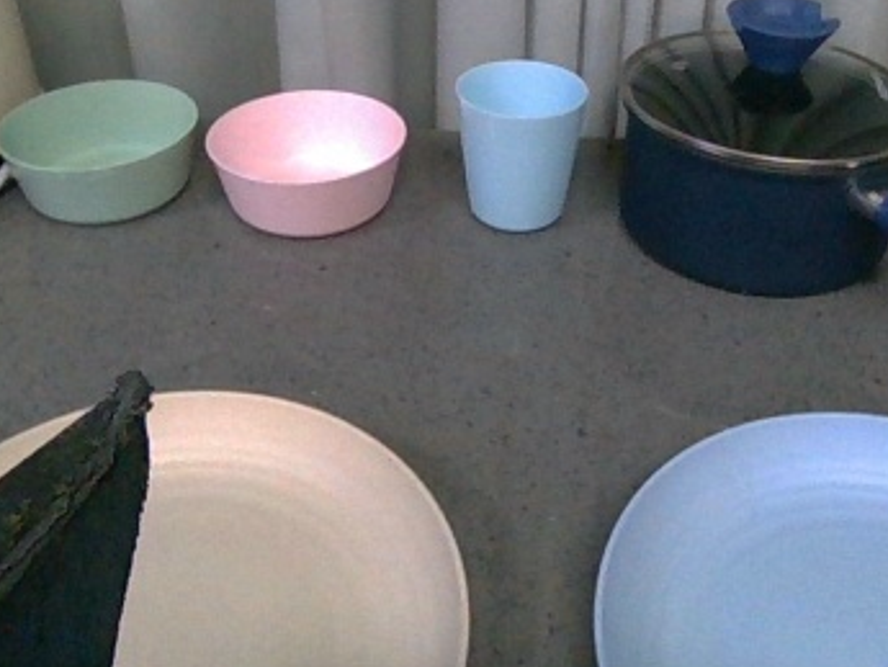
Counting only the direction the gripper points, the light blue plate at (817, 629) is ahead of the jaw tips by 0.166 m.
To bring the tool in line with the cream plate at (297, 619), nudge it left.
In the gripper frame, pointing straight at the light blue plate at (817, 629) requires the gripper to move down.
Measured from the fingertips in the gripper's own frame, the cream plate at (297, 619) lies 0.073 m left, 0.245 m down and 0.163 m forward.
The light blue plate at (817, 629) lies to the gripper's right.
